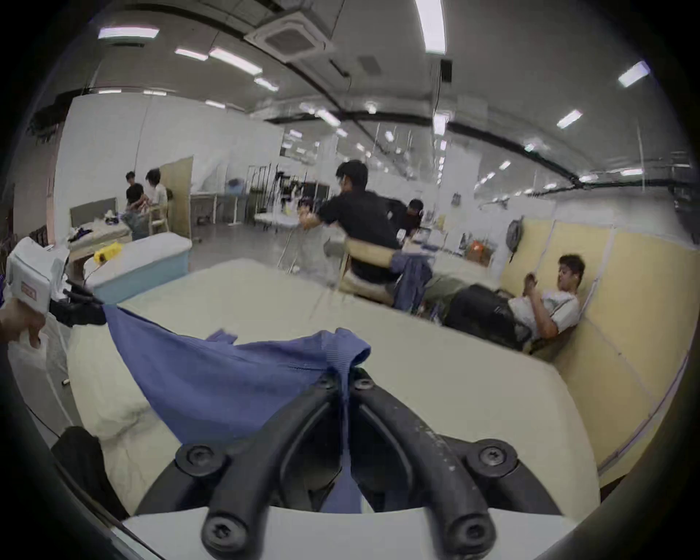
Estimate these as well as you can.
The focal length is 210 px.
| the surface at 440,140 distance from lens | 509 centimeters. |
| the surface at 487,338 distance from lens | 116 centimeters. |
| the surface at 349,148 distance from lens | 640 centimeters. |
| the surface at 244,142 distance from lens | 431 centimeters. |
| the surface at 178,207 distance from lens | 248 centimeters. |
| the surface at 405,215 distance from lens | 305 centimeters. |
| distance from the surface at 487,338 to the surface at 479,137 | 580 centimeters. |
